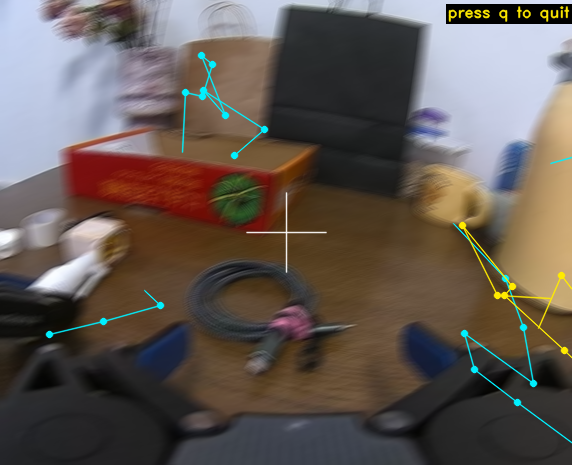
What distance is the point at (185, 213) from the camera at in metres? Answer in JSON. {"value_m": 0.377}
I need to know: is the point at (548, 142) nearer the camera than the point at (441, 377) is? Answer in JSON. {"value": false}
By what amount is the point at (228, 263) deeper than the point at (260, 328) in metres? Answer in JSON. {"value_m": 0.064}
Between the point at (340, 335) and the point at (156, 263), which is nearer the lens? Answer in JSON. {"value": "point at (340, 335)"}
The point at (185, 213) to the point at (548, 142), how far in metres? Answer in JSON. {"value_m": 0.430}
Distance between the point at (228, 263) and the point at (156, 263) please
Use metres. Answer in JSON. {"value_m": 0.075}
